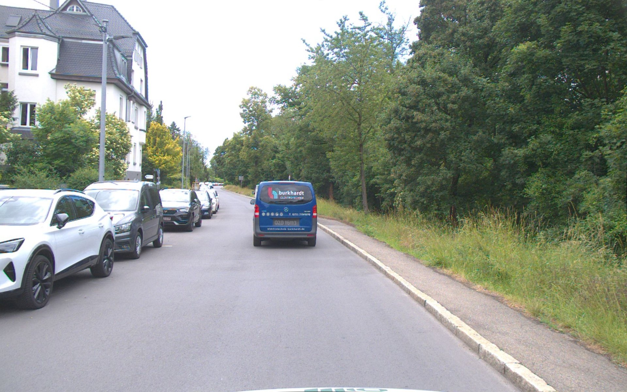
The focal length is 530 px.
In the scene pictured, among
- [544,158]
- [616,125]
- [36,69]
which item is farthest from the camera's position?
[36,69]

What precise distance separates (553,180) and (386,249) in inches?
286

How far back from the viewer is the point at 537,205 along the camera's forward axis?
17.3 metres

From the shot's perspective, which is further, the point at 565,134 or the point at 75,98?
the point at 75,98

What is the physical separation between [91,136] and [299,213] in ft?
65.7

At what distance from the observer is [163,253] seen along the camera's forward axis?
11.3 metres

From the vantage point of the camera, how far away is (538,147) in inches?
687

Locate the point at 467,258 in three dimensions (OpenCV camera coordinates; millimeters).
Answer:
(3183, 1332, 11263)

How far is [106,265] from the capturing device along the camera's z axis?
894 cm

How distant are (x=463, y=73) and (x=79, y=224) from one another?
16105 millimetres

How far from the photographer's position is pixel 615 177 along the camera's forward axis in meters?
13.2

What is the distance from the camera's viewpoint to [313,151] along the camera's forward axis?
221 feet

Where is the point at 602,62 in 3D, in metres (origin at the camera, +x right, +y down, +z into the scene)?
(8.90, -3.90, 16.52)

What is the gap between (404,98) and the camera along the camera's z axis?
842 inches

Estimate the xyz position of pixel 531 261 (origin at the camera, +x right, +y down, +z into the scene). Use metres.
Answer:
(3.63, 1.11, 9.00)

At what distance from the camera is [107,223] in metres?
9.84

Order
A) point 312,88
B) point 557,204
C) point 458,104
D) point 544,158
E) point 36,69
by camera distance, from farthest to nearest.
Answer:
point 36,69 > point 312,88 > point 458,104 > point 544,158 > point 557,204

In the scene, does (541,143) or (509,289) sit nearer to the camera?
(509,289)

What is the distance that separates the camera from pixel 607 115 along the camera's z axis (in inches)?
635

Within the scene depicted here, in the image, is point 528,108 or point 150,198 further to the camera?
point 528,108

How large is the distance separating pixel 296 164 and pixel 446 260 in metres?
65.7

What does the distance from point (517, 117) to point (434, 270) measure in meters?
10.3

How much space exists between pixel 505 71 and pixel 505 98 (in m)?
0.96
